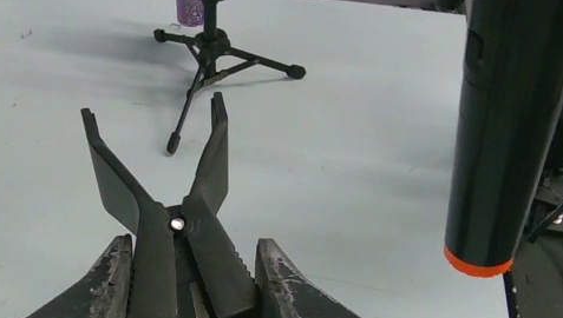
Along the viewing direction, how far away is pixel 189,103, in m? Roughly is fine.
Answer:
The depth is 0.55 m.
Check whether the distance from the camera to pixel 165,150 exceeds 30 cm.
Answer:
Yes
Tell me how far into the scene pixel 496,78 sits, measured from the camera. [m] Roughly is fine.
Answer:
Estimated at 0.20 m.
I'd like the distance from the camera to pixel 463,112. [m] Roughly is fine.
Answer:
Roughly 0.22 m from the viewpoint.
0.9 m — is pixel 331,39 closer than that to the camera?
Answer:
Yes
